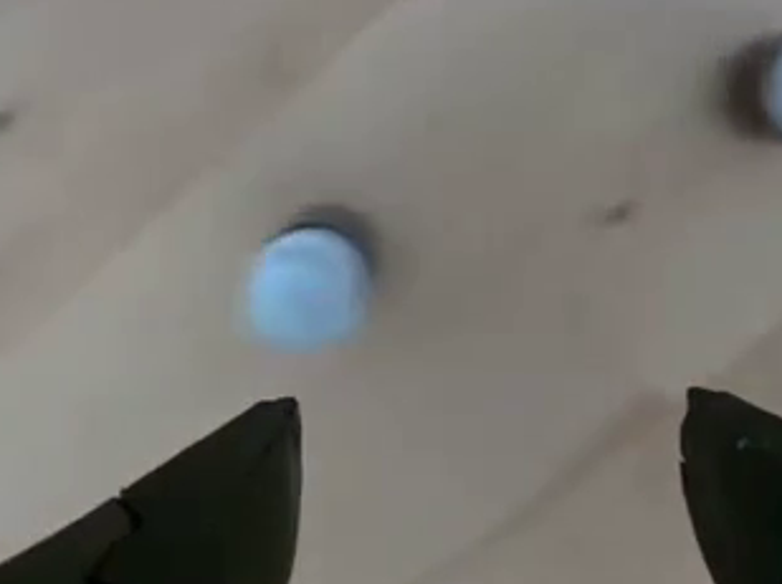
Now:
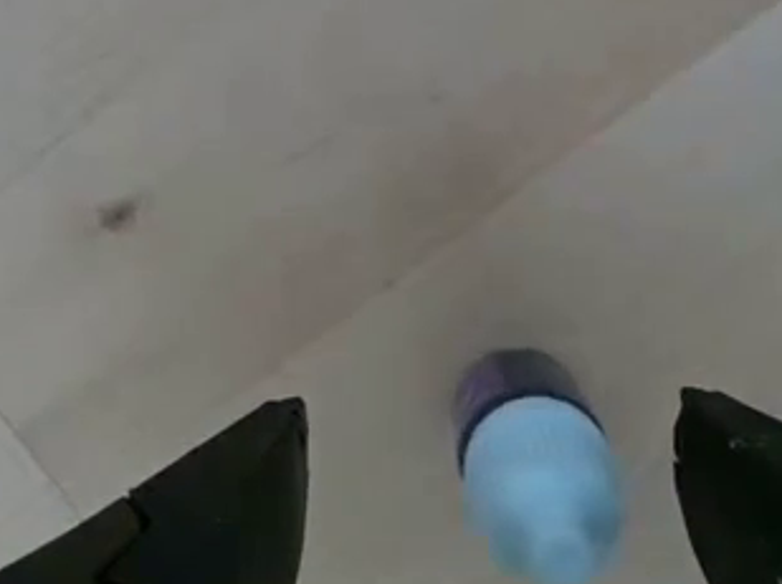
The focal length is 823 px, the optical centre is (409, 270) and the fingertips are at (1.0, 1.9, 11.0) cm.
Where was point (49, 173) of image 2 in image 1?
out of view
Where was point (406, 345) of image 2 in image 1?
[236, 204]
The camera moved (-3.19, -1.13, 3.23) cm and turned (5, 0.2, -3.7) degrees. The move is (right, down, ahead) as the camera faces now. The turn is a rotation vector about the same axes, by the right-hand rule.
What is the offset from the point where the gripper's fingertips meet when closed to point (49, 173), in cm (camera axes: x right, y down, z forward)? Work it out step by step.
Match in image 1: out of view, so can't triangulate
Depth: about 12.0 cm
Right of the camera = (x - centre x) * depth / focal length = (49 - 409) * 12.0 / 823 = -5.2 cm
Down from the camera = (y - centre y) * depth / focal length = (173 - 270) * 12.0 / 823 = -1.4 cm
From the fingertips = (right, down, depth) - fingertips = (-5.2, -1.4, 12.0) - (1.0, 1.9, 11.0) = (-6.2, -3.3, 1.0) cm
Would the fingertips close on that exact spot? no
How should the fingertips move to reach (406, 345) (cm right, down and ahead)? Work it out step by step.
Match in image 1: (236, 204)
Lens distortion: small
Corrected for the turn = (236, 204) rotated by (-5, -0.2, 3.7) degrees = (236, 265)
Disparity in x = 236 - 406 = -170 px
Pixels from centre = 236 - 409 = -173 px
Depth = (focal length * move right - pixels from centre * move ahead) / disparity = (823 * (-3.19) - (-173) * 3.23) / (-170) = (-2625.37 - (-558.79)) / (-170) = -2066.58 / (-170) = 12.2 cm
Right of the camera = (x - centre x) * depth / focal length = (406 - 409) * 12.2 / 823 = 0.0 cm
Down from the camera = (y - centre y) * depth / focal length = (345 - 270) * 12.2 / 823 = 1.1 cm
From the fingertips = (right, down, depth) - fingertips = (0.0, 1.1, 12.2) - (1.0, 1.9, 11.0) = (-1.0, -0.8, 1.2) cm
Would the fingertips close on that exact spot? maybe
